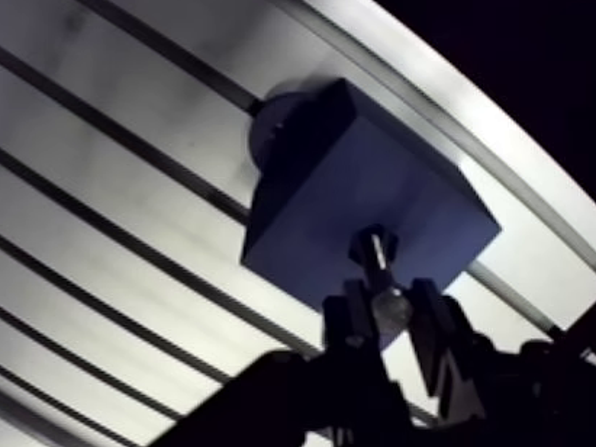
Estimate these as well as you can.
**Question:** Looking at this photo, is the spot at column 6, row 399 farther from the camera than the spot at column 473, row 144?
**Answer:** Yes

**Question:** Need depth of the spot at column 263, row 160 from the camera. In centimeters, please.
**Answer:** 26.0

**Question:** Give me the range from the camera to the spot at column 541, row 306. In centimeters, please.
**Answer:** 30.9

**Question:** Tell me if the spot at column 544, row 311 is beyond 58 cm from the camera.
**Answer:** No

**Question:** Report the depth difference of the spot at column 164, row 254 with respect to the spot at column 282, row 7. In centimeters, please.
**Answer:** 5.2

